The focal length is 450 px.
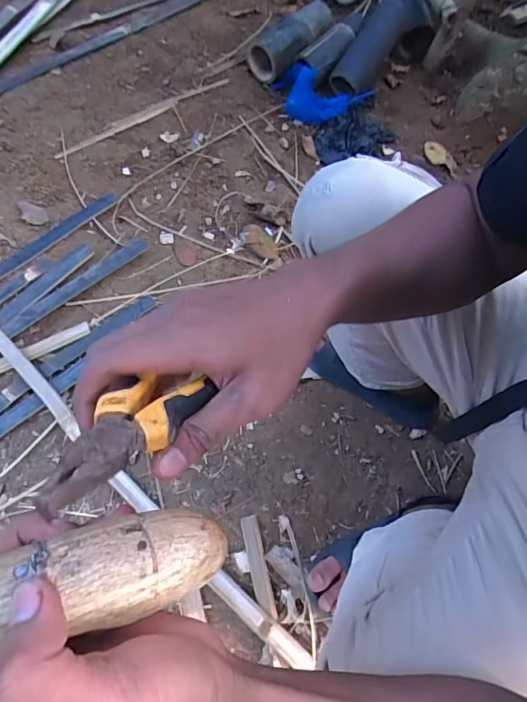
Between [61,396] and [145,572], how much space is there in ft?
2.281

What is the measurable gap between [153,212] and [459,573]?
35.62 inches

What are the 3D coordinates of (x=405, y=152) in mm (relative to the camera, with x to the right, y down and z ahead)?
(334, -466, 1064)

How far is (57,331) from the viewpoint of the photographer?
2.852ft

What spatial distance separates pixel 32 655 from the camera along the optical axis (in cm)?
13.8

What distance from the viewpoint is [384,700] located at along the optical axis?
22.5 centimetres

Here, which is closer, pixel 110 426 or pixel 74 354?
pixel 110 426

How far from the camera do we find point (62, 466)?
19.5cm

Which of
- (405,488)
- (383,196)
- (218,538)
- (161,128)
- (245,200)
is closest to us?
(218,538)

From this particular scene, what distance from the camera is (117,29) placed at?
1261mm

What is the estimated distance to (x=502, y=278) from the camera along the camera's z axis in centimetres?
38.6

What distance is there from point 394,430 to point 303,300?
0.574m

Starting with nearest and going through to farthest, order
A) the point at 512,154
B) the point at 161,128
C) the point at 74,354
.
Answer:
the point at 512,154 → the point at 74,354 → the point at 161,128

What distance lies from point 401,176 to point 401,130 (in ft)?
2.585

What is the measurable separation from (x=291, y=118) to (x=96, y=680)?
118.3 centimetres

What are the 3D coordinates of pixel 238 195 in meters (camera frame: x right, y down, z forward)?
(-0.056, -0.346, 1.013)

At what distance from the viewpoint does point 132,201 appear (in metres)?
1.021

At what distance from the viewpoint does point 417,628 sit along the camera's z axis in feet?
1.047

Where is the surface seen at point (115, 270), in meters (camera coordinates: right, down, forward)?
(-0.298, -0.161, 0.911)

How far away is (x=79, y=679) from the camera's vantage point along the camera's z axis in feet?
0.467

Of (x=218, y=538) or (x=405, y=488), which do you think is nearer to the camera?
(x=218, y=538)

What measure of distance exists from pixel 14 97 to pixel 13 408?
917 millimetres

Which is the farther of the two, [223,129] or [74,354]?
[223,129]
